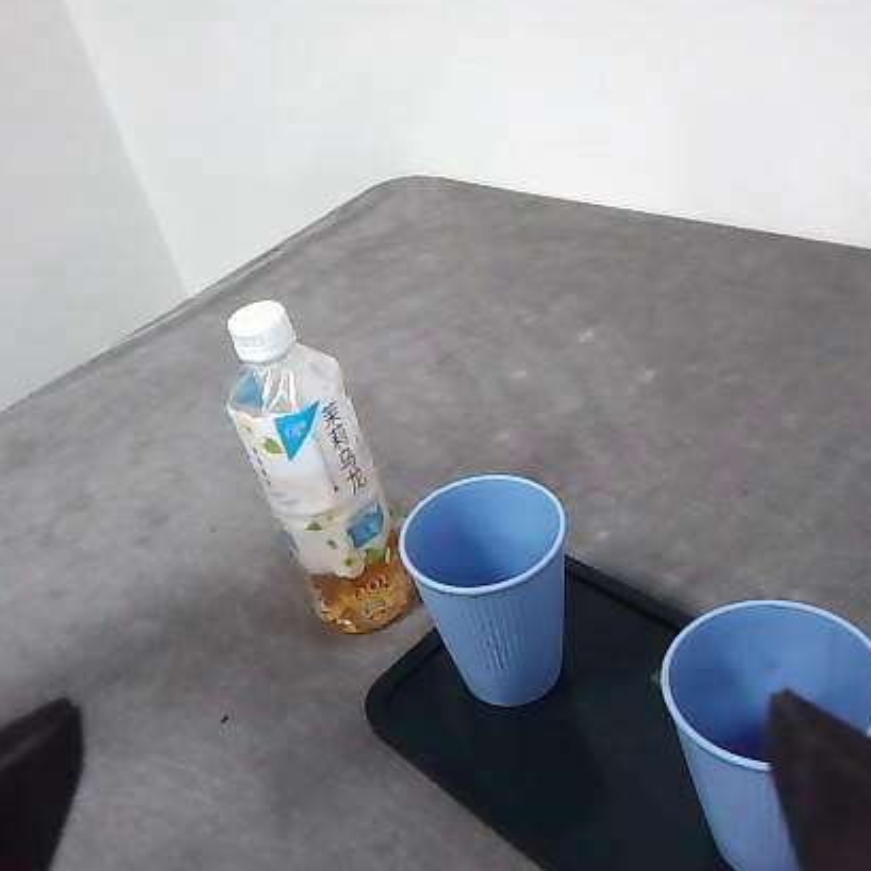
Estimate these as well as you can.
- Does the blue cup near (744, 652) appear on the left or right relative to the tool tip?
- right
- What is the lateral distance, with direction, from the gripper tips to the dark tray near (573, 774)? [centimetres] No need to be exact.
- 7 cm right
- Give the straight-line distance between the bottle near (290, 407) and the tool tip. [centimetres] No need to be exact.
- 36 cm
- In the camera on the hand, the dark tray is how much up or down from the gripper center line? [centimetres] No need to be exact.
- 23 cm down
- What lateral offset do the fingertips have to make up to be aligned with the white cap near (263, 333)? [centimetres] No need to be exact.
- 8 cm left
- What is the remaining forward travel for the fingers to reach the blue cup near (744, 652)? [centimetres] No need to be exact.
- 25 cm
